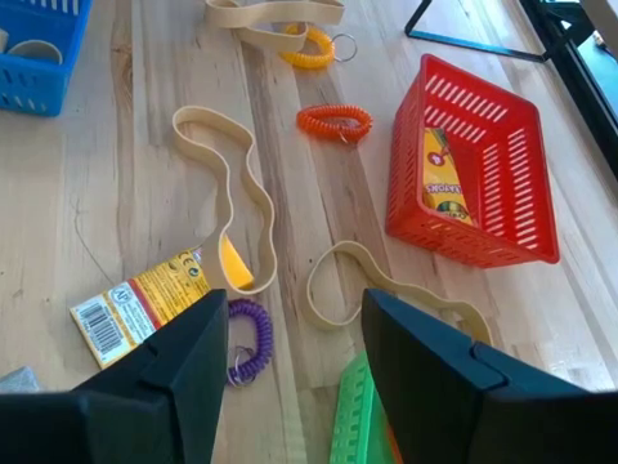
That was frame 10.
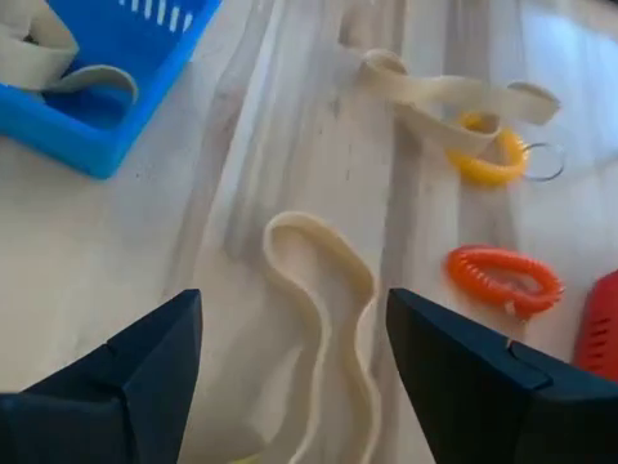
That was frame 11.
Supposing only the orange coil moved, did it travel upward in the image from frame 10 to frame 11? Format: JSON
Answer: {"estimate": "no"}
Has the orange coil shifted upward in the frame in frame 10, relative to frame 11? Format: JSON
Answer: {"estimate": "yes"}
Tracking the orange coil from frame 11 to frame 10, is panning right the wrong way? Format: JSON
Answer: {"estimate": "yes"}
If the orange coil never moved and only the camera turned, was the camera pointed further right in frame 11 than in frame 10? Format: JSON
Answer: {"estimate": "no"}
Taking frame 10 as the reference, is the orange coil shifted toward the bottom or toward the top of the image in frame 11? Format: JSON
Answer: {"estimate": "toward the bottom"}
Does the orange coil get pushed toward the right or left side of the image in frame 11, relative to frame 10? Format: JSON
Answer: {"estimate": "right"}
